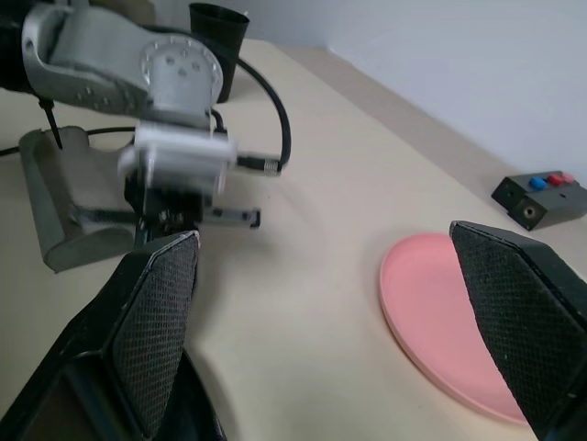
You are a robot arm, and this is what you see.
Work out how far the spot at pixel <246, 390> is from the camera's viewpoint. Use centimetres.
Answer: approximately 23.2 centimetres
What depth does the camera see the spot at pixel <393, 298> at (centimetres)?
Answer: approximately 31.7 centimetres
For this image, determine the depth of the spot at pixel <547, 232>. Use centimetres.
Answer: approximately 49.8 centimetres
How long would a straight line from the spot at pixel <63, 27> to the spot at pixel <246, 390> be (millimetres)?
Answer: approximately 256 millimetres
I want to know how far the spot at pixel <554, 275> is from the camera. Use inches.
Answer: approximately 2.6 inches
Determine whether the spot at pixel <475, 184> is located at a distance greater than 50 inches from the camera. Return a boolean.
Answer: false
